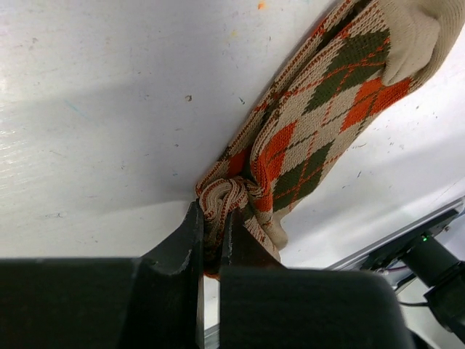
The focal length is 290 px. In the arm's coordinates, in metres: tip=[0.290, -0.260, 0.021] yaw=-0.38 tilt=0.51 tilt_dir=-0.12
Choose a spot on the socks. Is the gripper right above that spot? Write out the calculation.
Socks: at (320, 109)
Going straight down, the gripper lands at: (208, 192)
Gap right in the picture ~ 0.057 m
Gap up in the picture ~ 0.043 m
Picture right, in the arm's axes = (cos(yaw), sin(yaw)) = (cos(-0.38), sin(-0.38)) = (0.929, -0.371)
Picture up, in the arm's axes = (-sin(yaw), cos(yaw)) = (0.371, 0.929)
Move = gap right * picture right + gap up * picture up = 0.057 * (0.929, -0.371) + 0.043 * (0.371, 0.929) = (0.069, 0.019) m
Target = tip + move = (0.290, -0.260) + (0.069, 0.019) = (0.359, -0.241) m
Length of the move = sqrt(0.069**2 + 0.019**2) = 0.072 m
Lined up (within 0.02 m)? 0.072 >= 0.02, so no
